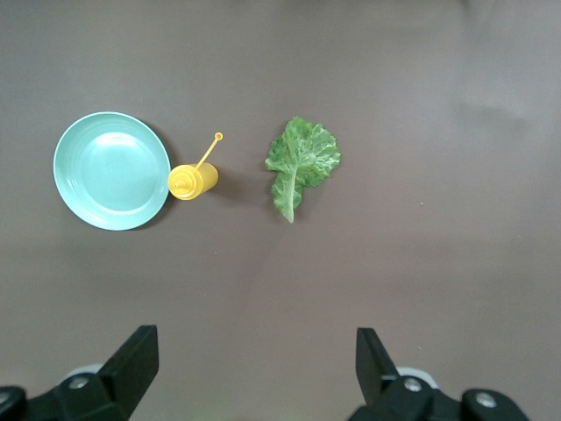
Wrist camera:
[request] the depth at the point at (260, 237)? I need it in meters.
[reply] approx. 0.61 m
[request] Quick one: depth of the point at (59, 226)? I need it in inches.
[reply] approx. 24 in
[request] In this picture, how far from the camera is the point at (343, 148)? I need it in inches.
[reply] approx. 23 in
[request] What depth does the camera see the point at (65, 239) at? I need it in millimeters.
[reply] approx. 613 mm
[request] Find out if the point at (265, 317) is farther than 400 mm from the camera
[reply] yes
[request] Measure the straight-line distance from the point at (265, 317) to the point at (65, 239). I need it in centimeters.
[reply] approx. 39 cm
